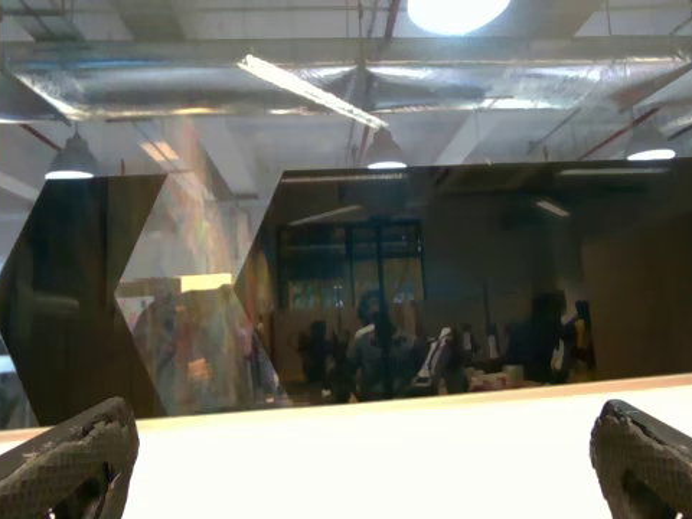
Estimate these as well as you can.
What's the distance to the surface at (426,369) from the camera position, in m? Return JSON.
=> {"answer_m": 0.826}
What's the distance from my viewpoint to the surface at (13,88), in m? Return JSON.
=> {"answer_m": 0.881}
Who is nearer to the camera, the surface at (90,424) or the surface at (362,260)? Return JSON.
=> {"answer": "surface at (90,424)"}
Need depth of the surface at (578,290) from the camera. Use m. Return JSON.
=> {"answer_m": 0.864}
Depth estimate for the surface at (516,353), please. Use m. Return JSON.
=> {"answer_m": 0.840}
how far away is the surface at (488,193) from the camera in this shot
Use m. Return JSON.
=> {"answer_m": 0.888}
